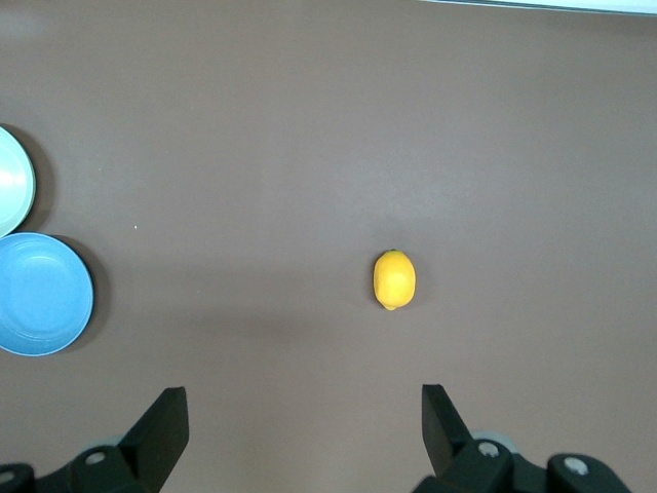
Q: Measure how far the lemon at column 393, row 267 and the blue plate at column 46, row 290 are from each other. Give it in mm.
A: ~558mm
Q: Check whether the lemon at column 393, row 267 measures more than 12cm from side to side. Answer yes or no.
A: No
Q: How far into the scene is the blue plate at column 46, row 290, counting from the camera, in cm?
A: ~64.0cm
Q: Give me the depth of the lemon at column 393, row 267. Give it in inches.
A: ~22.8in
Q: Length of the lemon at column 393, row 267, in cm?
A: ~8.6cm
